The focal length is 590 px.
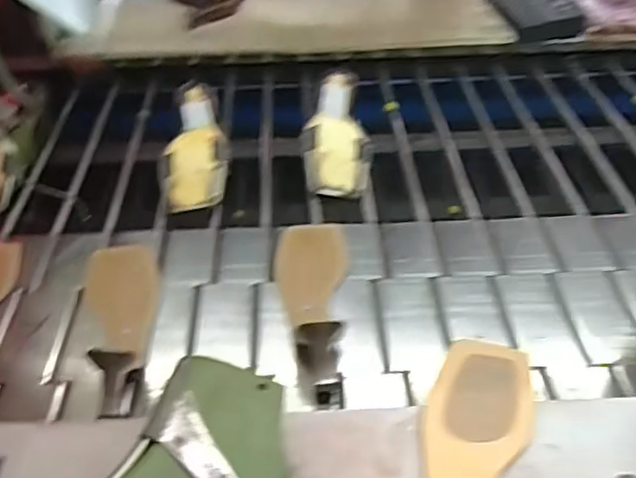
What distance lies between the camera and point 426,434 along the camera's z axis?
1.436 ft

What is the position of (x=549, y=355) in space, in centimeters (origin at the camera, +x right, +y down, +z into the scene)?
(22.1, 11.3, 57.5)

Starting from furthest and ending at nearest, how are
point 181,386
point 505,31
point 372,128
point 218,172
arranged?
point 505,31 > point 372,128 > point 218,172 > point 181,386

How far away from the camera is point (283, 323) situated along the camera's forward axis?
0.602 metres

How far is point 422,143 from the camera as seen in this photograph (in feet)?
2.872

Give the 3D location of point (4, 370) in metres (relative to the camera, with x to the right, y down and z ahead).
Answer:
(-0.305, 0.128, 0.549)

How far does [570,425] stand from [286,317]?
0.279 m

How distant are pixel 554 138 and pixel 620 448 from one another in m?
0.564

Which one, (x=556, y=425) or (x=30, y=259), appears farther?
(x=30, y=259)

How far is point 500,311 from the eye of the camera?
62.3cm

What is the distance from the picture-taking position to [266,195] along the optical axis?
0.765m

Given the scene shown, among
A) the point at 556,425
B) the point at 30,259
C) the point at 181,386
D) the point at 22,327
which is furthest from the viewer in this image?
the point at 30,259

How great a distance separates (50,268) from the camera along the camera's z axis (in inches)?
25.91

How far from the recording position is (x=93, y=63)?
988 millimetres

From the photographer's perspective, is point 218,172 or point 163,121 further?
point 163,121

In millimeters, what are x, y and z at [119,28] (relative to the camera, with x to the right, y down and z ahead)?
(-346, -362, 1046)

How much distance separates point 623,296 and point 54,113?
818 mm

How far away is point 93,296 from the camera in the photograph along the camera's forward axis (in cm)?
62.4

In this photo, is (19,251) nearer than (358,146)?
Yes

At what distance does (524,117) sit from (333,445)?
66.3 cm

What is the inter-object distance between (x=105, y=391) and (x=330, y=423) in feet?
0.657

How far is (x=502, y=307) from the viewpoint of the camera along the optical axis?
2.058 feet

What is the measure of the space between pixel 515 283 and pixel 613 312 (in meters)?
0.099
